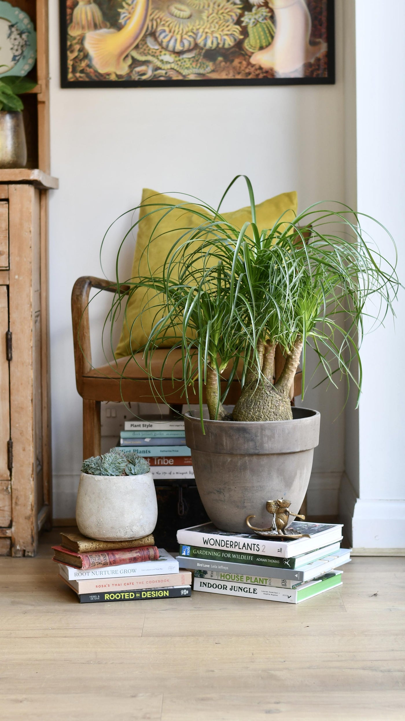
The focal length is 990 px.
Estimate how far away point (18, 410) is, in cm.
238.6
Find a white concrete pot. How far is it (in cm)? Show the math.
Location: (116, 506)
Opposite edges: (75, 507), (157, 505)
Size in pixels = sqrt((157 - 75)^2 + (507 - 505)^2) = 82 px
Actual size: about 17.1 cm
Depth = focal length * actual size / size in pixels = 990 * 17.1 / 82 = 206.5 cm
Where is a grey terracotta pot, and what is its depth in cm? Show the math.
Location: (252, 466)
Opposite edges: (197, 487), (318, 438)
Size in pixels = sqrt((318 - 197)^2 + (487 - 438)^2) = 131 px
Actual size: about 27.5 cm
Depth = focal length * actual size / size in pixels = 990 * 27.5 / 131 = 207.8 cm
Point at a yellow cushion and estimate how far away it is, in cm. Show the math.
Location: (163, 246)
Opposite edges: (115, 351), (295, 192)
Size in pixels = sqrt((295 - 115)^2 + (351 - 192)^2) = 240 px
Actual size: about 63.3 cm
Depth = focal length * actual size / size in pixels = 990 * 63.3 / 240 = 261.1 cm
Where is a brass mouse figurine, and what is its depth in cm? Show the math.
Location: (277, 519)
Opposite edges: (249, 528), (304, 516)
Size in pixels = sqrt((304 - 249)^2 + (528 - 516)^2) = 56 px
Actual size: about 11.7 cm
Depth = focal length * actual size / size in pixels = 990 * 11.7 / 56 = 206.8 cm
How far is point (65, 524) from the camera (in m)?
2.75
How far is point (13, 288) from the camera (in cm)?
237.7
